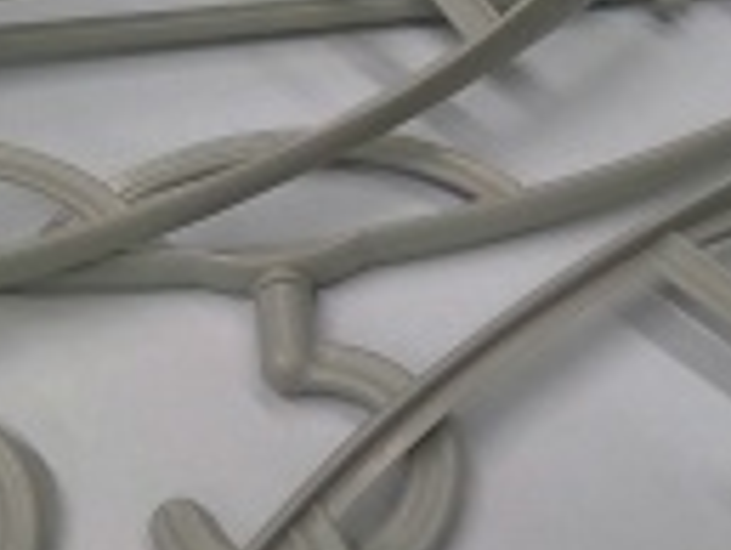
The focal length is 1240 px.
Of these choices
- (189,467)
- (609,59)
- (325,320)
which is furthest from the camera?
(609,59)

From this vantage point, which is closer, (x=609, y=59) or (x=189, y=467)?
(x=189, y=467)

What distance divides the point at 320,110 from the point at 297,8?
38 millimetres

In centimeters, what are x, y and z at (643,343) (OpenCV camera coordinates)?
(6.2, 1.6, 27.9)

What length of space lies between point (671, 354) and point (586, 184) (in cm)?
4.9

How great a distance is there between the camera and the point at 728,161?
315mm

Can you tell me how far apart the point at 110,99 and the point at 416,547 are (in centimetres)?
16.5

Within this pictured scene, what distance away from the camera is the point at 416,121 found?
33.2cm

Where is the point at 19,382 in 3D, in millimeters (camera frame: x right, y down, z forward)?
(-78, 25, 277)

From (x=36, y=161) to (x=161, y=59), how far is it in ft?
0.207

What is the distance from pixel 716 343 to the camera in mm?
278

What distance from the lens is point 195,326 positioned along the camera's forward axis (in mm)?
286

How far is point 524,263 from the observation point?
0.296 meters

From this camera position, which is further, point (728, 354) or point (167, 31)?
point (167, 31)

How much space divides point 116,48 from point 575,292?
0.504 ft

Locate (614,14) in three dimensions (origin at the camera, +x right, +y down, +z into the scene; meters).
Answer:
(0.071, -0.074, 0.360)

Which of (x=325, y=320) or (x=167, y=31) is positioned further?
(x=167, y=31)

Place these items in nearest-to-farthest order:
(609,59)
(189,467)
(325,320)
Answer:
1. (189,467)
2. (325,320)
3. (609,59)

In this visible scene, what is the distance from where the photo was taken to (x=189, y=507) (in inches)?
9.76

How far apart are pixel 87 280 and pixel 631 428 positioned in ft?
0.426

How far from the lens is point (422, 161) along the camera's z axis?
0.310 m

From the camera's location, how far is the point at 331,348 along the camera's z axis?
0.889 feet

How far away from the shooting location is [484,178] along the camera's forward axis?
0.303 m
